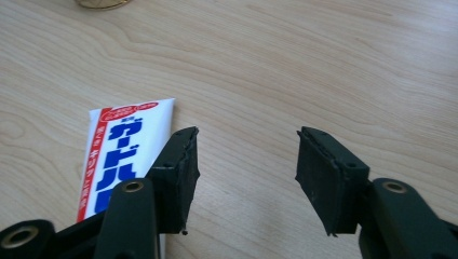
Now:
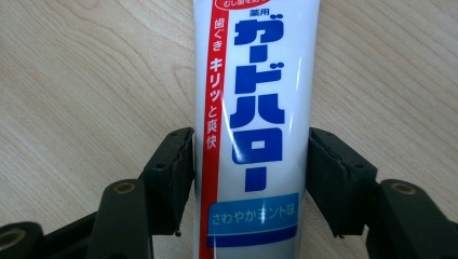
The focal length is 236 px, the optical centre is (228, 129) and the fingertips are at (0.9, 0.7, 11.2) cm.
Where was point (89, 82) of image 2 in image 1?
[1, 190]
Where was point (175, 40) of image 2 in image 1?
[79, 147]
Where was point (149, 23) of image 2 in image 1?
[61, 139]
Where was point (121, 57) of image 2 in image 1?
[35, 166]
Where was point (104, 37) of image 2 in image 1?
[24, 155]
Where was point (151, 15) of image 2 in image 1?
[63, 134]
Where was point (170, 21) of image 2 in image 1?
[76, 136]
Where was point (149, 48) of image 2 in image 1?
[59, 156]
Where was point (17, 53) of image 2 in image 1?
out of view
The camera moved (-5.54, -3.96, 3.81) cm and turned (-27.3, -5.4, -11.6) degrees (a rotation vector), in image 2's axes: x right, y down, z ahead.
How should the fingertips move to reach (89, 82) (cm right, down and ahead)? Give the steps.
Match in image 1: (1, 190)
Lens distortion: small
With the camera's turn undone = (1, 190) rotated by (27.3, 5.4, 11.6) degrees = (37, 32)
Parallax in x = 37 - 89 = -52 px
Pixels from centre = 37 - 228 = -191 px
Depth = (focal length * move right - pixels from centre * move ahead) / parallax = (236 * (-5.54) - (-191) * 3.81) / (-52) = (-1307.44 - (-727.71)) / (-52) = -579.73 / (-52) = 11.1 cm
Right of the camera = (x - centre x) * depth / focal length = (89 - 228) * 11.1 / 236 = -6.5 cm
Down from the camera = (y - centre y) * depth / focal length = (82 - 129) * 11.1 / 236 = -2.2 cm
From the fingertips = (right, down, depth) - fingertips = (-6.5, -2.2, 11.1) - (0.9, 0.7, 11.2) = (-7.4, -2.9, -0.1) cm
Would closing now pinch that exact spot? no
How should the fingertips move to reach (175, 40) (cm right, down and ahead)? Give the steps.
Match in image 1: (79, 147)
Lens distortion: small
With the camera's turn undone = (79, 147) rotated by (27.3, 5.4, 11.6) degrees = (105, 1)
Parallax in x = 105 - 175 = -70 px
Pixels from centre = 105 - 228 = -123 px
Depth = (focal length * move right - pixels from centre * move ahead) / parallax = (236 * (-5.54) - (-123) * 3.81) / (-70) = (-1307.44 - (-468.63)) / (-70) = -838.81 / (-70) = 12.0 cm
Right of the camera = (x - centre x) * depth / focal length = (175 - 228) * 12.0 / 236 = -2.7 cm
Down from the camera = (y - centre y) * depth / focal length = (40 - 129) * 12.0 / 236 = -4.5 cm
From the fingertips = (right, down, depth) - fingertips = (-2.7, -4.5, 12.0) - (0.9, 0.7, 11.2) = (-3.6, -5.2, 0.8) cm
Would closing now pinch that exact spot? no
